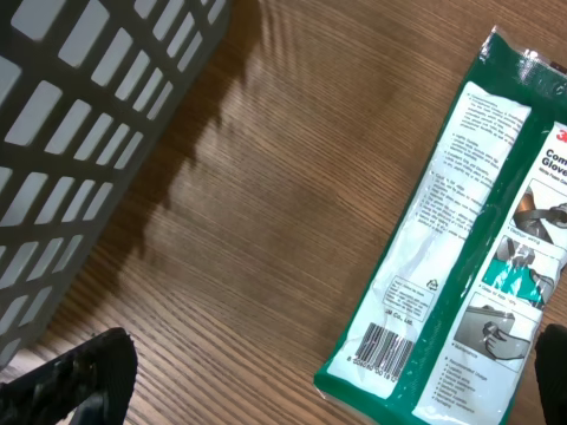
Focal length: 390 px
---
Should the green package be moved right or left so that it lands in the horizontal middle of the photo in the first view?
left

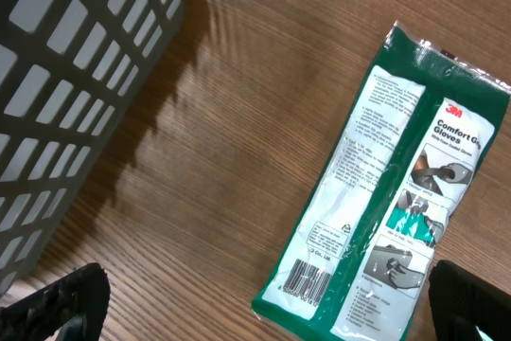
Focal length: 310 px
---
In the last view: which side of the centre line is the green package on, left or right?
right

